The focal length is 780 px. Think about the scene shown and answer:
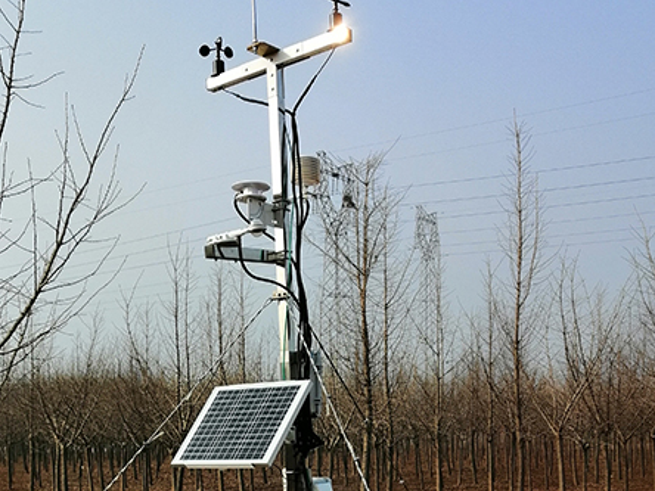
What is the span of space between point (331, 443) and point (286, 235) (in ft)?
45.5

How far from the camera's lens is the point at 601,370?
17.5m

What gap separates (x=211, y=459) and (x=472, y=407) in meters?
20.2

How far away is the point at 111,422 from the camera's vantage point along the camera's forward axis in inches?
979

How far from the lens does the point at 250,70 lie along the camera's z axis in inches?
186

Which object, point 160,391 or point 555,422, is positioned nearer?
point 555,422

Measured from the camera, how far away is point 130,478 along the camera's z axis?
80.8ft

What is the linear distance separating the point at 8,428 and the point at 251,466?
24955mm

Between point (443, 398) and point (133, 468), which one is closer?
point (443, 398)

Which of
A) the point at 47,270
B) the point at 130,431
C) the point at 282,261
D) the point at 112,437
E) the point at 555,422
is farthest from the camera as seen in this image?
the point at 112,437

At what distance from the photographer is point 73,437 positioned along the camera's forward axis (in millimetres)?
20755

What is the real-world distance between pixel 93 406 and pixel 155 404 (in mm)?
3062

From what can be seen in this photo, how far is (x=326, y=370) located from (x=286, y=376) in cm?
1762

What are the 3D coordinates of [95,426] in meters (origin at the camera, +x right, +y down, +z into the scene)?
(-7.17, 5.60, 23.55)

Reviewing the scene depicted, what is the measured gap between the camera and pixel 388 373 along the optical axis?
16.3m

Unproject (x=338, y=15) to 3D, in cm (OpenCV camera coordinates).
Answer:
(6, -129, 440)

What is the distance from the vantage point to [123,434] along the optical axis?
933 inches

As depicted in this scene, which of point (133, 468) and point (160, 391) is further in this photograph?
point (133, 468)

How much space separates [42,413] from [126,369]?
5.39 meters

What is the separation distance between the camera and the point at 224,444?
3992 millimetres

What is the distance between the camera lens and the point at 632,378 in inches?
702

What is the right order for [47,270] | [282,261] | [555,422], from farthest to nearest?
[555,422] → [282,261] → [47,270]

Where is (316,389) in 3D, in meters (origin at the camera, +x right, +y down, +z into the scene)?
(-0.06, 0.82, 4.38)
